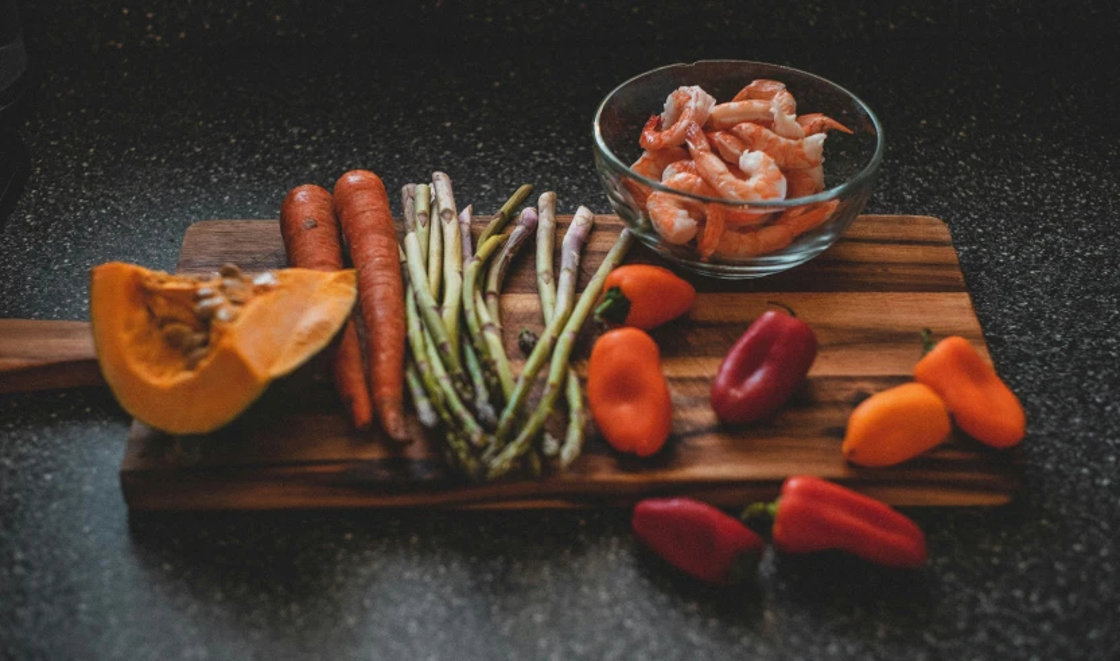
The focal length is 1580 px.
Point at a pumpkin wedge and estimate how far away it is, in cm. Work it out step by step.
Pixel: (209, 335)
Opposite edges: (98, 357), (349, 311)
Span in the image = sqrt((349 - 98)^2 + (357 - 311)^2) = 255 px
Physical span: about 12.6 cm
Depth = focal length * physical span / span in the image = 1580 * 12.6 / 255 = 78.1 cm
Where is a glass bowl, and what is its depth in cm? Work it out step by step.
Pixel: (766, 218)
Opposite edges: (597, 148), (868, 189)
Span in the image = sqrt((868 - 597)^2 + (189 - 148)^2) = 274 px
Physical span: about 15.8 cm
Depth = focal length * physical span / span in the image = 1580 * 15.8 / 274 = 91.1 cm
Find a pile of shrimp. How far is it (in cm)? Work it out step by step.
Pixel: (734, 168)
Opposite edges: (623, 182), (850, 131)
Span in the image = sqrt((850 - 623)^2 + (182 - 131)^2) = 233 px
Physical span: about 13.0 cm
Depth = focal length * physical span / span in the image = 1580 * 13.0 / 233 = 88.2 cm
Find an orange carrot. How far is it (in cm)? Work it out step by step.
Pixel: (377, 288)
Opposite edges: (358, 170), (399, 439)
Span in the image = sqrt((399 - 358)^2 + (439 - 170)^2) = 272 px
Physical span: about 15.3 cm
Depth = focal length * physical span / span in the image = 1580 * 15.3 / 272 = 88.9 cm
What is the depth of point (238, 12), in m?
1.136
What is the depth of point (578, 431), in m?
0.810
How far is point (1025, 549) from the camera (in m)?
0.788
